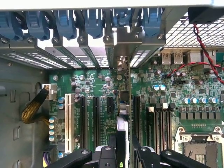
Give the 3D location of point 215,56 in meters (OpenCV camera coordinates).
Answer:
(0.159, -0.044, 0.207)

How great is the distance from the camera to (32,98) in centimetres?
18.6

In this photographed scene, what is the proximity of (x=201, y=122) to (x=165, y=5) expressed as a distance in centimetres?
20.7

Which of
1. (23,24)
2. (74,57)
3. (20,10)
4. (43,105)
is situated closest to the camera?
(20,10)

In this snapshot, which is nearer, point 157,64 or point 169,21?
point 169,21

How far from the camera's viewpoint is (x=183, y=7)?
0.067 m

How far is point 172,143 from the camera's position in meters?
0.210

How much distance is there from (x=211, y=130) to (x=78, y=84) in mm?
218

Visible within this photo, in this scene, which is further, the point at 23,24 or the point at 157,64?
the point at 157,64

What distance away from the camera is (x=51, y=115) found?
214 mm

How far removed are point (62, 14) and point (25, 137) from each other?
0.157 m

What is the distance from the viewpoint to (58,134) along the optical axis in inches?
8.35

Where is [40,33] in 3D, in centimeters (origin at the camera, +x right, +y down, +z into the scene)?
(-5.1, -3.8, 9.8)

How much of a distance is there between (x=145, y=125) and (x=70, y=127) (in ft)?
0.374

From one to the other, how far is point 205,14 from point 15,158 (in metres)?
0.216

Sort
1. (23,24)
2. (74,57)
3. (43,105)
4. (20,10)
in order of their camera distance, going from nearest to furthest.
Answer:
(20,10) → (23,24) → (74,57) → (43,105)

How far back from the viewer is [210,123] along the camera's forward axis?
211 mm

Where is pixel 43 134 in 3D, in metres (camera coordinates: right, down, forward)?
(-0.105, 0.075, 0.209)

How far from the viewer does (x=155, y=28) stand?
0.096 metres

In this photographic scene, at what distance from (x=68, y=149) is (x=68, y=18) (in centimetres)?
17.7

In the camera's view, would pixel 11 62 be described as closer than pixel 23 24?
No

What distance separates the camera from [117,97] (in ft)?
0.683

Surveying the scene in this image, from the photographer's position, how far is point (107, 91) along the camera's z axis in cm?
21.6
